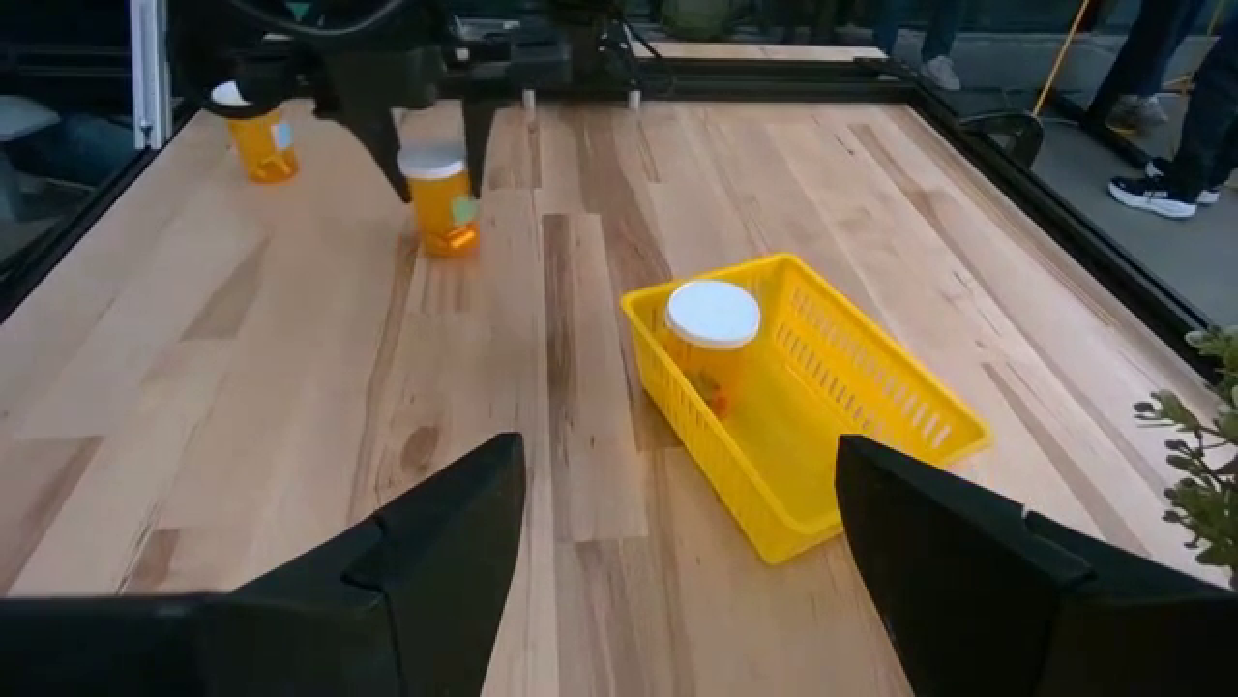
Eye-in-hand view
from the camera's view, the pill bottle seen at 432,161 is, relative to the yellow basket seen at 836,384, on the left.
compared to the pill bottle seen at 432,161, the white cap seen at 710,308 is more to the right in this shot.
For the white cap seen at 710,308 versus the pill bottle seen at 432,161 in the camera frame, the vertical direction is down.
